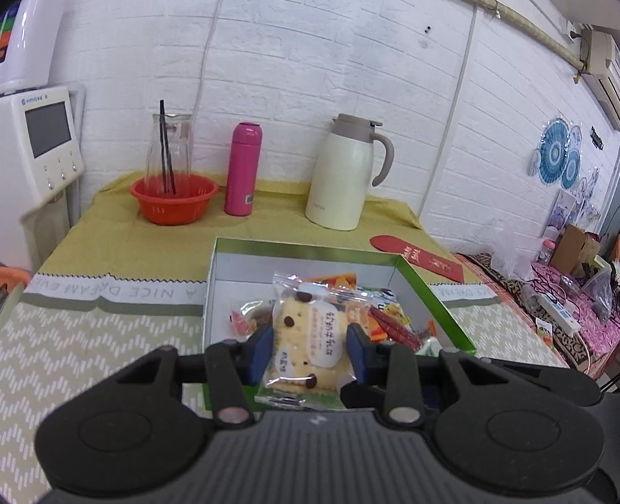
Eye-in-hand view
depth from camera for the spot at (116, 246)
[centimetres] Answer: That's 40.6 cm.
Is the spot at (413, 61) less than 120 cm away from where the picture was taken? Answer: Yes.
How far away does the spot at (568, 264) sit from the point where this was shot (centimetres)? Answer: Looks like 105.0 cm.
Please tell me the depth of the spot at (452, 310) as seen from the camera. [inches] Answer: Roughly 17.9 in.
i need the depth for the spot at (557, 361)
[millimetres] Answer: Approximately 359 mm.
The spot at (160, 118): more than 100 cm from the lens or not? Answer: No.
